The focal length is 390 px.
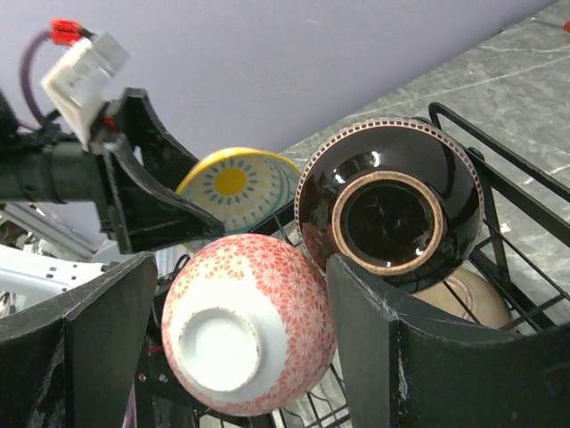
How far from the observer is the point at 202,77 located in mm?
623

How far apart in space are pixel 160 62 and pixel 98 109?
367 millimetres

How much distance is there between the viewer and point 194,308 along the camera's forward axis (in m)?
0.211

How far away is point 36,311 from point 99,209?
0.761 feet

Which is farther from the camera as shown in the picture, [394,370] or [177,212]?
[177,212]

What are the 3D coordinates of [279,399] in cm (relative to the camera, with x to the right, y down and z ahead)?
(-0.4, 10.6, 22.1)

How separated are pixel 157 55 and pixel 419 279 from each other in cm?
54.0

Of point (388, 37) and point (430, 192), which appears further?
point (388, 37)

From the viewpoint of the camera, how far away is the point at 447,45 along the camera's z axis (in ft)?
2.182

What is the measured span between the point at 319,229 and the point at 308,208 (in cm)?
1.5

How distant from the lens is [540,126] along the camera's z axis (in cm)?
51.2

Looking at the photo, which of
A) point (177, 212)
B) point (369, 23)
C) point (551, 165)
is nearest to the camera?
point (177, 212)

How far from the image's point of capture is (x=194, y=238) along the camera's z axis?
1.070 ft

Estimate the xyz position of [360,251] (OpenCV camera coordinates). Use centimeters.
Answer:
(3.8, 2.0, 20.3)

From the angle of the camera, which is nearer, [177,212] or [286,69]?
[177,212]

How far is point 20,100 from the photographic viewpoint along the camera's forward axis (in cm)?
58.8

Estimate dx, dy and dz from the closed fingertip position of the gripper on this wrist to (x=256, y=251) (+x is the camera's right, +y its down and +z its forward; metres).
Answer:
(-0.001, 0.004, 0.086)

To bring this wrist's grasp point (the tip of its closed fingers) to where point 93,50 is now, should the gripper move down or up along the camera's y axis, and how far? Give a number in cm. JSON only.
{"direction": "up", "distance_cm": 12.3}

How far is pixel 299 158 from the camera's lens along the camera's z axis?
699 millimetres

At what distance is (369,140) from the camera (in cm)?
21.1

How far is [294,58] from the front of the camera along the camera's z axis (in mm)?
629

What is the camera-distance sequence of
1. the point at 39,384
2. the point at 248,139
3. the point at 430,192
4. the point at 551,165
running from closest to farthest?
1. the point at 39,384
2. the point at 430,192
3. the point at 551,165
4. the point at 248,139

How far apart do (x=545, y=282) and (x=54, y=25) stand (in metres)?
0.493

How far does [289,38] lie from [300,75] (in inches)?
2.56

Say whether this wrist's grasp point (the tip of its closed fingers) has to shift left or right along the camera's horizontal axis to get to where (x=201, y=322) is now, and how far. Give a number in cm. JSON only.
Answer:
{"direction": "left", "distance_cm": 2.9}

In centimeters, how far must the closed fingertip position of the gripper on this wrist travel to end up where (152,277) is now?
3.4

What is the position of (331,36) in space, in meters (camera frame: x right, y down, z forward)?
(0.073, -0.281, 0.616)
